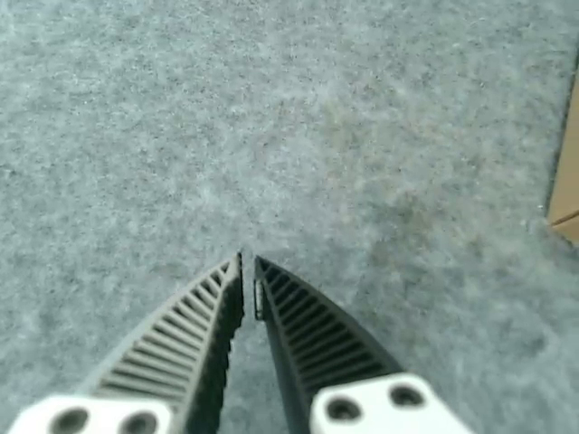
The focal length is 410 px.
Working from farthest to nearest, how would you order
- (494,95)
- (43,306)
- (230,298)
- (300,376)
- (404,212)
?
(494,95)
(404,212)
(43,306)
(230,298)
(300,376)

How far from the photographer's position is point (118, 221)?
6.56 inches

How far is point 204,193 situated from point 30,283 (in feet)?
0.24

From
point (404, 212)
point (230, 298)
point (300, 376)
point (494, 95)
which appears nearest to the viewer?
point (300, 376)

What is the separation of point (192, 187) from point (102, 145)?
0.04m

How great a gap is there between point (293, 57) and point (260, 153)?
0.06 metres

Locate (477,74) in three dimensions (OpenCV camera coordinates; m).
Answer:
(0.098, -0.075, 0.213)

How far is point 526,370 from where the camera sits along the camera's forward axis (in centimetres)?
15.6

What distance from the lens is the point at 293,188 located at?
0.585 ft

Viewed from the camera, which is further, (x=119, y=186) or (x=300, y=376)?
(x=119, y=186)

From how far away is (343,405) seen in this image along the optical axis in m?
0.07

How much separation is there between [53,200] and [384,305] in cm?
14.1

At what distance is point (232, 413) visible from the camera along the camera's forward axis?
0.465 feet

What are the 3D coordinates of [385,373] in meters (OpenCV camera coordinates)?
(0.019, 0.031, 0.081)

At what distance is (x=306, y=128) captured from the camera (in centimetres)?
19.1

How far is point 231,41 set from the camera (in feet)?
0.69

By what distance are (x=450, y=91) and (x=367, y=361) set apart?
0.547 ft

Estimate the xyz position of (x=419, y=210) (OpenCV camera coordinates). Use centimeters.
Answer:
(5.7, -0.4, 17.9)

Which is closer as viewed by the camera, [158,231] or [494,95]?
[158,231]

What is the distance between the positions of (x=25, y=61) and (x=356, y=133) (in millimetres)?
161

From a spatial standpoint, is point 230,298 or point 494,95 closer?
point 230,298

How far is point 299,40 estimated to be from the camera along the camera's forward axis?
213mm

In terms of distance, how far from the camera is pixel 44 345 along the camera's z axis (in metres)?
0.15
